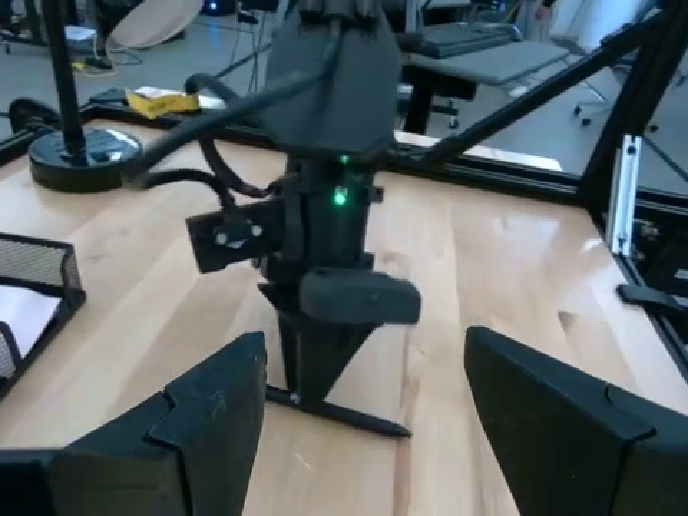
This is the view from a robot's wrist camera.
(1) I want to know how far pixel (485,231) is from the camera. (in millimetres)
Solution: About 554 mm.
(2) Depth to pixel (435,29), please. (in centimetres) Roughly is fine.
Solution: About 118 cm.
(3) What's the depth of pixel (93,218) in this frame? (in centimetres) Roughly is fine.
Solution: About 47 cm.
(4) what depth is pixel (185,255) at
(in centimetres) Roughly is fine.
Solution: About 44 cm.
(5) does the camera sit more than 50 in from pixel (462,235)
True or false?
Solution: False.
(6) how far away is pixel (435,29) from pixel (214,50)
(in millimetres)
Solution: About 3856 mm.
